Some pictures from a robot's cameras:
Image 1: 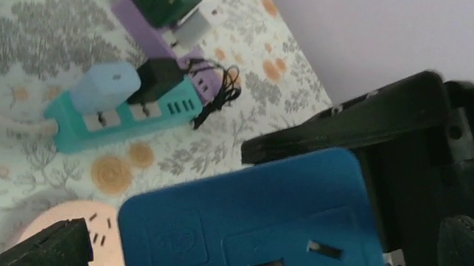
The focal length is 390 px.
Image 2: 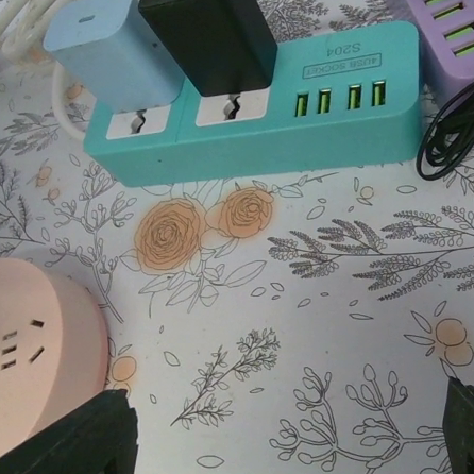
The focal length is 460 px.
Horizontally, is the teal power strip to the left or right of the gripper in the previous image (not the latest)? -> left
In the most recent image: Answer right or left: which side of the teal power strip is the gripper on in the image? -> left
